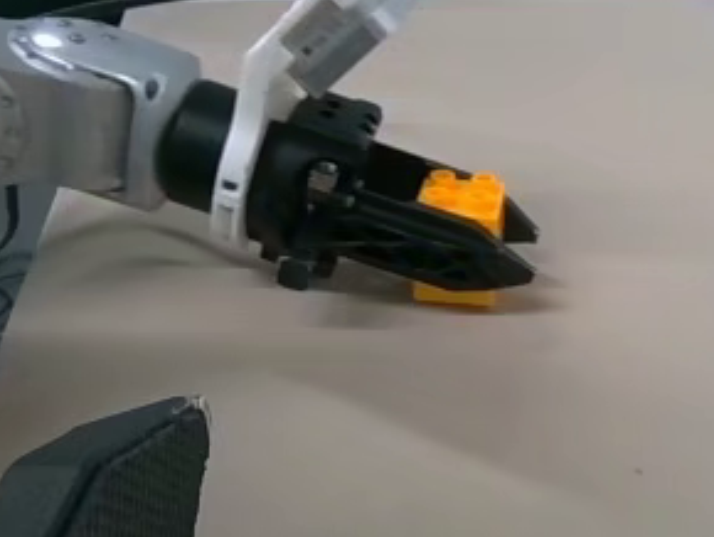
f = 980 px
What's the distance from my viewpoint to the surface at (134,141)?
0.355 meters.
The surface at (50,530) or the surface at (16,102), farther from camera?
The surface at (16,102).
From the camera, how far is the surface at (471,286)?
0.356 meters.
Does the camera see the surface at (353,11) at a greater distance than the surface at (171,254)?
No.
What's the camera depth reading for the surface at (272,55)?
0.336 meters.
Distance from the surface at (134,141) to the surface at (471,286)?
0.131 meters.
